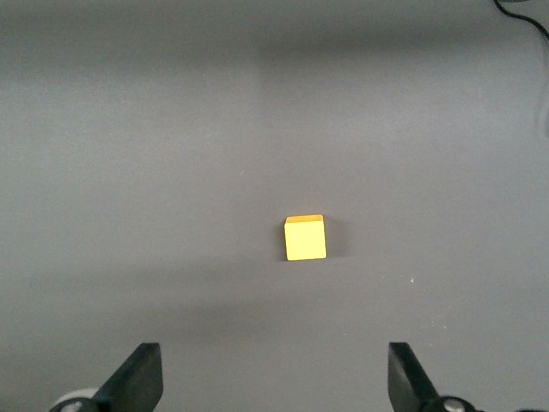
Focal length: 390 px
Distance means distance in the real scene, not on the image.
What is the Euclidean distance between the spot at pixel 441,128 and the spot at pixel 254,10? approx. 11.5 inches
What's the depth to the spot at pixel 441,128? approx. 20.2 inches
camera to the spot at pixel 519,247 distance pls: approx. 20.7 inches
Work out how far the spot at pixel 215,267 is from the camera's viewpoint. approx. 22.4 inches
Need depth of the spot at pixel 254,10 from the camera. approx. 20.3 inches
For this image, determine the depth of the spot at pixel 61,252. approx. 23.0 inches
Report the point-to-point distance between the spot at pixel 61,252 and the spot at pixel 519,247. approx. 26.2 inches
